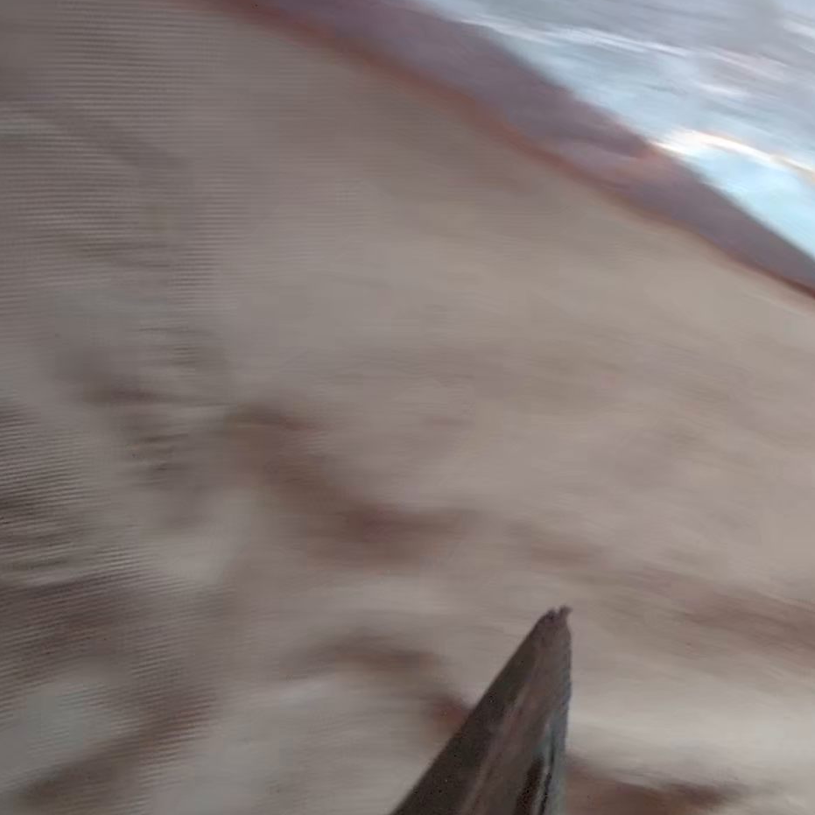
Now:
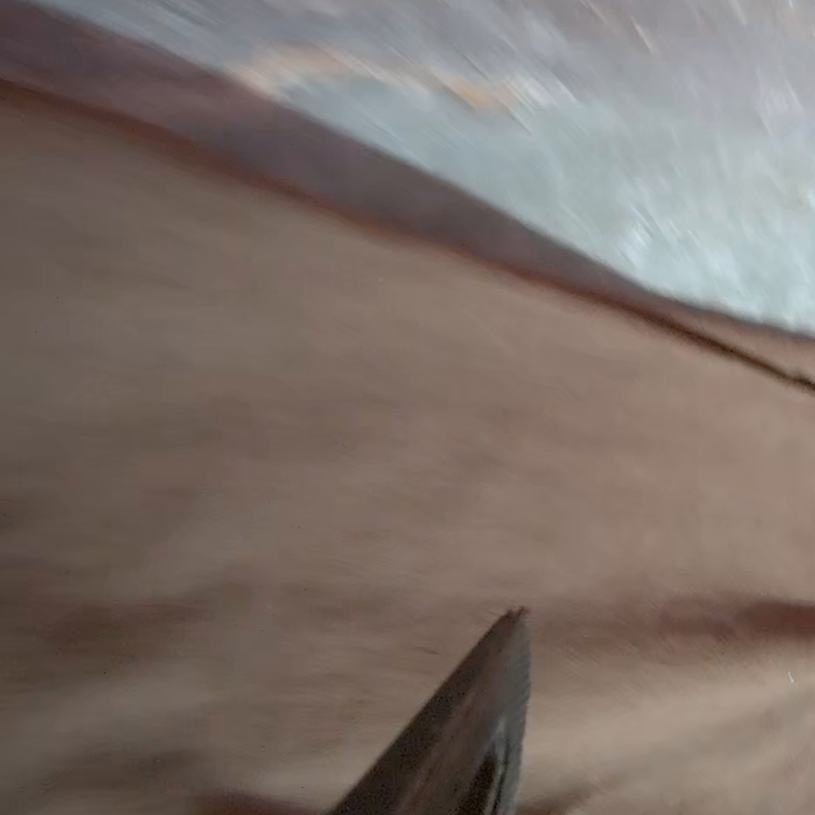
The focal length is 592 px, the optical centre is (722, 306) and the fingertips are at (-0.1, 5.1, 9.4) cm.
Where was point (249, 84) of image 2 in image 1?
[662, 154]
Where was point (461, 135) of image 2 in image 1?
[805, 213]
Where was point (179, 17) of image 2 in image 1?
[623, 96]
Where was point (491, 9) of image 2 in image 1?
out of view
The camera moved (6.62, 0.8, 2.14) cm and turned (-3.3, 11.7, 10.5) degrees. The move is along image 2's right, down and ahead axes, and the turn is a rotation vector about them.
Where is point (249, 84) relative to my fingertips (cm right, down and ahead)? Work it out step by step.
In image 1: (662, 154)
Lens distortion: small
Corrected for the turn = (662, 154) rotated by (3.3, -11.7, -10.5) degrees = (502, 135)
Parallax in x = 502 - 249 = 253 px
Pixels from centre = 502 - 722 = -220 px
Depth = (focal length · move right - pixels from centre · move ahead) / parallax = (592 · 6.62 - (-220) · 2.14) / 253 = (3919.04 - (-470.8)) / 253 = 4389.84 / 253 = 17.4 cm
Right of the camera ≈ -13.9 cm
Down from the camera ≈ -6.1 cm
From the fingertips = (right, down, depth) - fingertips = (-13.9, -6.1, 17.4) - (-0.1, 5.1, 9.4) = (-13.8, -11.2, 8.0) cm
If I closed now, would that point be between the fingertips? no
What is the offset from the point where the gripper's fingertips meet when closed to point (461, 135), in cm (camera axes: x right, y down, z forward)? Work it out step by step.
In image 1: (805, 213)
Lens distortion: small
Corrected for the turn = (805, 213) rotated by (3.3, -11.7, -10.5) degrees = (663, 176)
Parallax in x = 663 - 461 = 202 px
Pixels from centre = 663 - 722 = -59 px
Depth = (focal length · move right - pixels from centre · move ahead) / parallax = (592 · 6.62 - (-59) · 2.14) / 202 = (3919.04 - (-126.26)) / 202 = 4045.3 / 202 = 20.0 cm
Right of the camera ≈ -8.8 cm
Down from the camera ≈ -5.4 cm
From the fingertips = (right, down, depth) - fingertips = (-8.8, -5.4, 20.0) - (-0.1, 5.1, 9.4) = (-8.7, -10.5, 10.6) cm
If I closed now, would that point be between the fingertips? no
